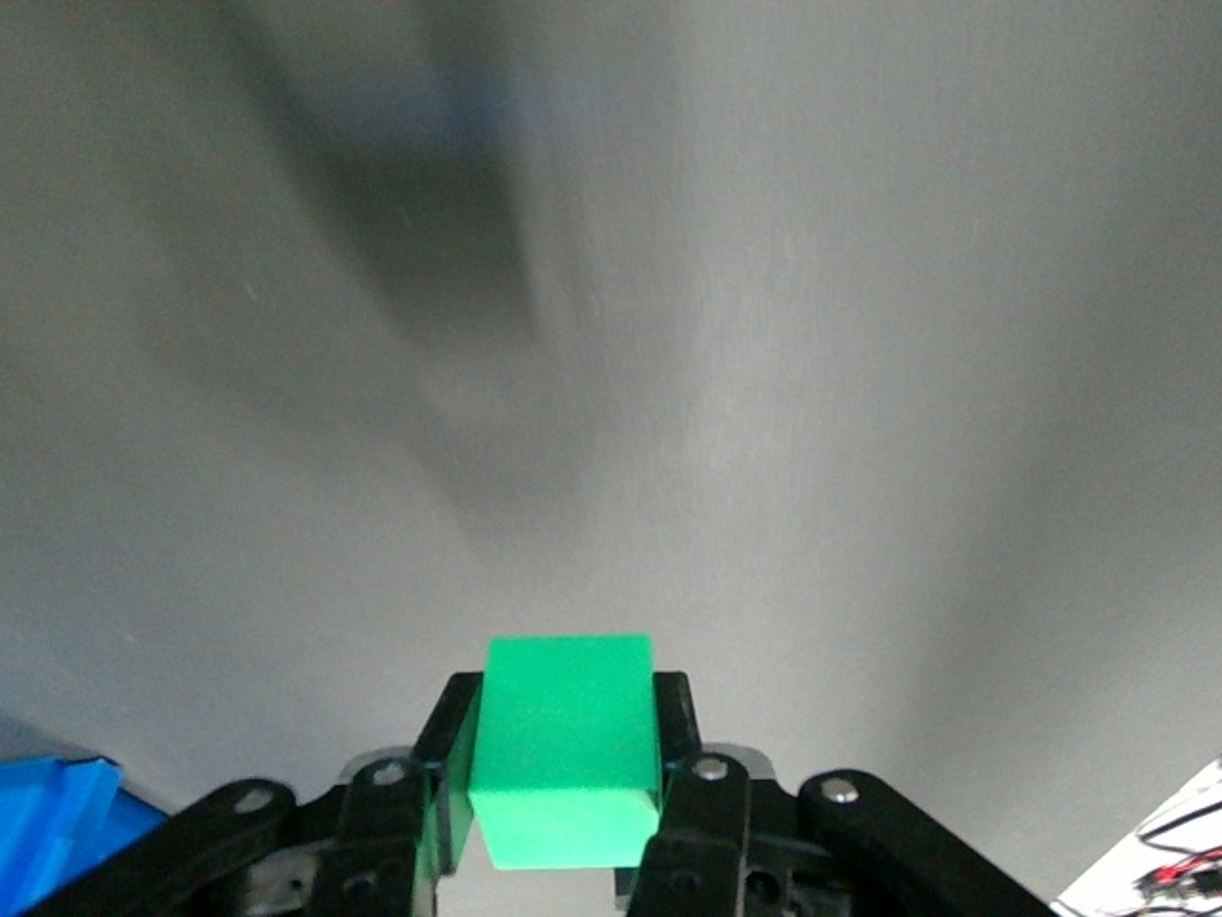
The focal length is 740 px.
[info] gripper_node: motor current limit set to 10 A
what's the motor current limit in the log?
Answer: 10 A
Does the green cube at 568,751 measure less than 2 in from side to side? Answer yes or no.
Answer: yes
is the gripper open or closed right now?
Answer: it's closed around a green block, with the jaws held apart by it.
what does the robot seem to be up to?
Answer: picking up or moving a green block
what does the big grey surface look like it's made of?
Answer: brushed metal, by the look of it
